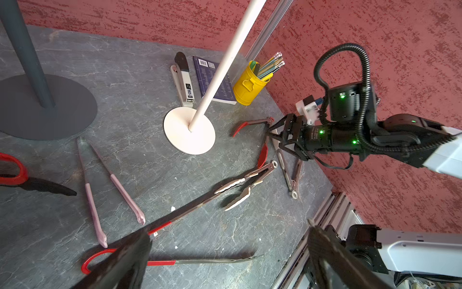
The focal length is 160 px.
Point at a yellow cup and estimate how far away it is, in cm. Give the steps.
Pixel: (249, 85)
Endpoints: (239, 78), (259, 92)
Span in the image = sqrt((259 - 239)**2 + (92 - 78)**2) = 24 px
Physical span ~ 8.3 cm
Distance from the camera = focal length * physical span / span in the image = 160 * 8.3 / 24 = 55.3 cm
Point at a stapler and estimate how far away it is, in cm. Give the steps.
Pixel: (180, 69)
Endpoints: (176, 53), (186, 106)
Span in the image = sqrt((186 - 176)**2 + (106 - 53)**2) = 54 px
Physical span ~ 14.7 cm
Distance from the camera = focal length * physical span / span in the image = 160 * 14.7 / 54 = 43.6 cm
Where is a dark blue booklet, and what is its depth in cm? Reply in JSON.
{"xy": [206, 66], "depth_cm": 59.5}
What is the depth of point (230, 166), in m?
0.447
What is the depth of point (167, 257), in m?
0.281
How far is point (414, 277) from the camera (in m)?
0.543
